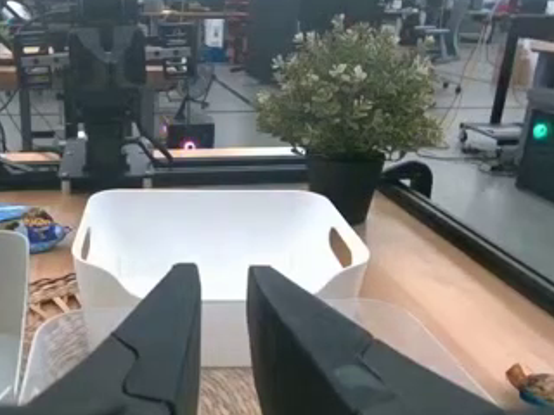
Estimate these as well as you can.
camera range to the point at [366, 52]: 597 mm
farther from viewpoint the point at [227, 402] vs the point at [279, 322]: The point at [227, 402]
farthest of the point at [90, 383] and the point at [317, 173]: The point at [317, 173]
